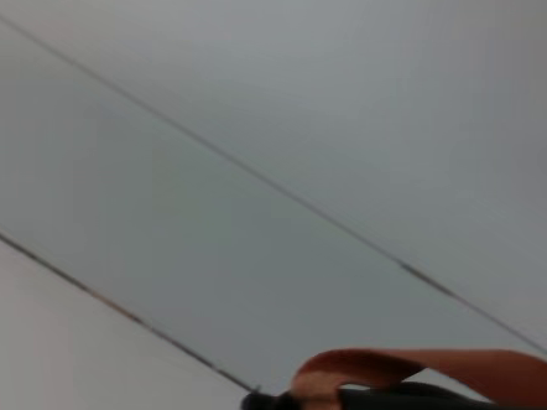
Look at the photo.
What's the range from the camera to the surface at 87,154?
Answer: 28.0 inches
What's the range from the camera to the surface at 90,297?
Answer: 36.9 inches
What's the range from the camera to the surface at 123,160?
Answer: 27.1 inches
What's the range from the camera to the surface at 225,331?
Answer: 33.2 inches
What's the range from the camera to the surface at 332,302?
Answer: 27.3 inches
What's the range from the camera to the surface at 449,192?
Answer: 20.1 inches
